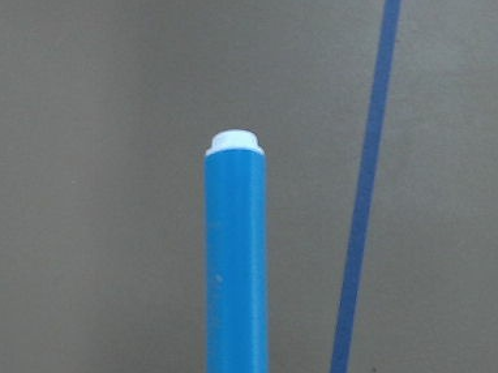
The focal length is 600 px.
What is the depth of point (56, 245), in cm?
41.0
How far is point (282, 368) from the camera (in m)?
0.376
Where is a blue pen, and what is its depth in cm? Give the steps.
Location: (234, 166)
Opposite edges: (208, 357), (266, 356)
Apparent span = √((266 − 208)² + (357 − 356)²) = 58 px
Actual span ≈ 1.4 cm
Depth = focal length × actual span ÷ apparent span = 600 × 1.4 ÷ 58 = 14.5 cm
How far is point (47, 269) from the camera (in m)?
0.409
